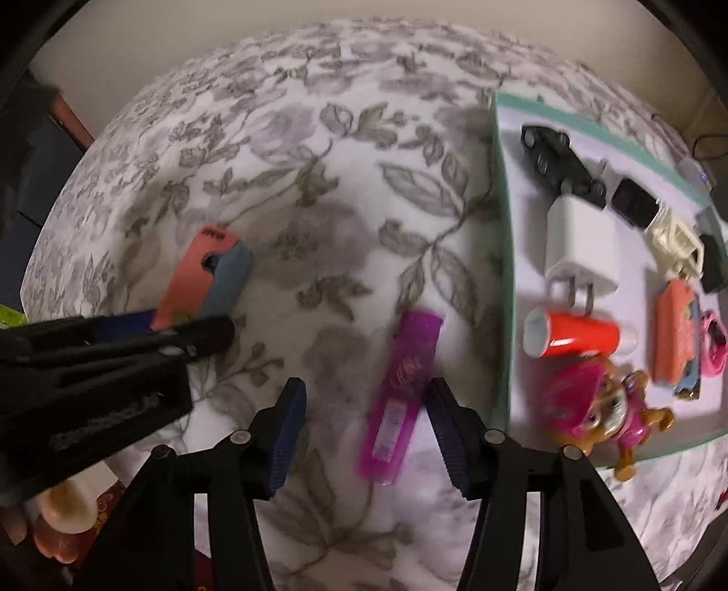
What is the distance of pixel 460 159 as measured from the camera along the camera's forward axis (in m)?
0.154

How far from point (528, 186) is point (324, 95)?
0.188 meters

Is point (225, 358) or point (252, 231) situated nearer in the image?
point (225, 358)

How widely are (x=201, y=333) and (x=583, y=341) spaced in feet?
0.531

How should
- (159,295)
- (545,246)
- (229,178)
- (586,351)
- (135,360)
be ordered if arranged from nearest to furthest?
1. (135,360)
2. (586,351)
3. (545,246)
4. (159,295)
5. (229,178)

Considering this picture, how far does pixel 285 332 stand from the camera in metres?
0.136

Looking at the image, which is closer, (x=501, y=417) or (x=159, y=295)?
(x=501, y=417)

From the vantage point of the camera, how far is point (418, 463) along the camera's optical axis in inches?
4.37

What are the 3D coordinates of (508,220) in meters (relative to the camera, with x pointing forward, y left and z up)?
(0.111, -0.067, 0.042)

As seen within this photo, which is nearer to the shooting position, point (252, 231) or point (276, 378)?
point (276, 378)

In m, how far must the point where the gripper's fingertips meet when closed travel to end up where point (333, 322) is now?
0.036

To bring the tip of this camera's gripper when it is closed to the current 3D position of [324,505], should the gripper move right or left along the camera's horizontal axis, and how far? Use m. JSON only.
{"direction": "left", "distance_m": 0.019}

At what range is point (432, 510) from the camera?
0.103m

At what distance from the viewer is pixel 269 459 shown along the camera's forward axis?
68mm

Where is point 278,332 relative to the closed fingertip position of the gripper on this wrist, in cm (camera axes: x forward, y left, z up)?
(0.8, 4.4, 2.6)

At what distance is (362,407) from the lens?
0.399 ft

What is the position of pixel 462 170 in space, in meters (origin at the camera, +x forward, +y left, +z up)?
(0.152, -0.063, 0.090)

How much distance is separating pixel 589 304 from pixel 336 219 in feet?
0.471

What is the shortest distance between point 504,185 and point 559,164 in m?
0.051

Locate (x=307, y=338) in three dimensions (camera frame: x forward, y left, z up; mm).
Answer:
(134, 27, -12)

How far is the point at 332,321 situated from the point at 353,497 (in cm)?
8.6

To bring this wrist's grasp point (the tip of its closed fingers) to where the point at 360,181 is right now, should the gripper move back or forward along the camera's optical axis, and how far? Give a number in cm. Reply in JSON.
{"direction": "forward", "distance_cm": 2.8}

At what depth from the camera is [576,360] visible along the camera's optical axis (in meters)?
0.101

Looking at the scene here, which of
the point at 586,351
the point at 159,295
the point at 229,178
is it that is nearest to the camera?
the point at 586,351

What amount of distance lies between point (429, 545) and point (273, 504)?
8.0cm

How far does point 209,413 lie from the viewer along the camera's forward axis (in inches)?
5.04

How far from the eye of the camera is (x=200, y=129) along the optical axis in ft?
0.689
